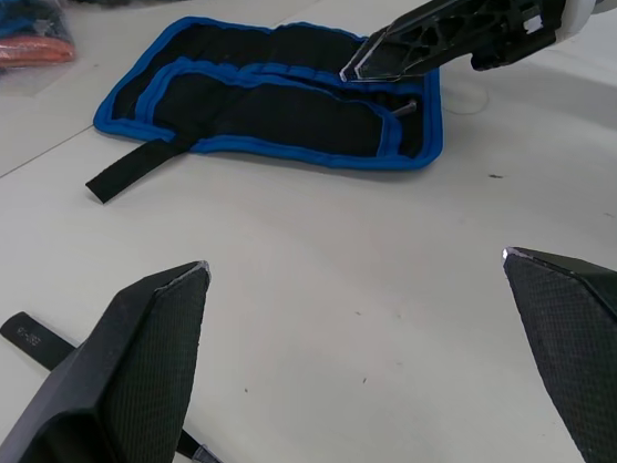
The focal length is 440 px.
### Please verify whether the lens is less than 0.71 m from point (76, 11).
yep

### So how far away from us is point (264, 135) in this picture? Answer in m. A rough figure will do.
0.26 m

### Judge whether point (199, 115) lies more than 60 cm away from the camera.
nope

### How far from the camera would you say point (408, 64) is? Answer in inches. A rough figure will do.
9 in

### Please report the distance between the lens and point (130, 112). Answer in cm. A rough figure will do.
28 cm

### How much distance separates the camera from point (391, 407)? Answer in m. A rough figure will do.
0.16 m

